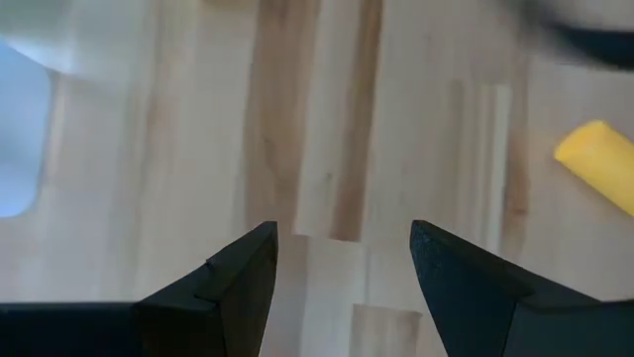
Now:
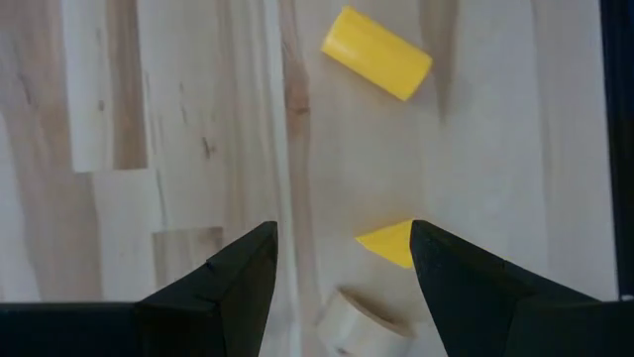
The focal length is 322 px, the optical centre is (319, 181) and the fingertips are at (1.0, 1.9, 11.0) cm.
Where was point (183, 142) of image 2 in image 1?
[397, 223]
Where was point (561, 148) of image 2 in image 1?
out of view
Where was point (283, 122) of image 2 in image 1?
[498, 221]
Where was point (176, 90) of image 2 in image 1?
[399, 176]
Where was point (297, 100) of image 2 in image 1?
[516, 201]
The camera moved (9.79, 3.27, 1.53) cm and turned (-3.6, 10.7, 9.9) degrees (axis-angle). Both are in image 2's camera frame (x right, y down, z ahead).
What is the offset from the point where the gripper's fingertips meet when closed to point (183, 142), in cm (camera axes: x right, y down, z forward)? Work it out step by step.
In image 1: (397, 223)
Lens distortion: small
Corrected for the turn = (397, 223) rotated by (3.6, -10.7, -9.9) degrees = (340, 193)
Shift in x = 340 - 183 = 157 px
Pixels from centre = 340 - 319 = 21 px
Depth = (focal length * move right - pixels from centre * move ahead) / shift = (322 * 9.79 - 21 * 1.53) / 157 = (3152.38 - 32.13) / 157 = 3120.25 / 157 = 19.9 cm
Right of the camera = (x - centre x) * depth / focal length = (183 - 319) * 19.9 / 322 = -8.4 cm
Down from the camera = (y - centre y) * depth / focal length = (142 - 181) * 19.9 / 322 = -2.4 cm
Offset = (right, down, depth) - fingertips = (-8.4, -2.4, 19.9) - (1.0, 1.9, 11.0) = (-9.4, -4.3, 8.9) cm
Would closing now pinch that exact spot? no
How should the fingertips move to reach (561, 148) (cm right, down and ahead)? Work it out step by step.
In image 1: out of view, so can't triangulate
Estimated depth ≈ 22.1 cm
Right of the camera ≈ 16.8 cm
Down from the camera ≈ -2.3 cm
Offset = (right, down, depth) - fingertips = (16.8, -2.3, 22.1) - (1.0, 1.9, 11.0) = (15.8, -4.2, 11.1) cm
Would closing now pinch that exact spot? no
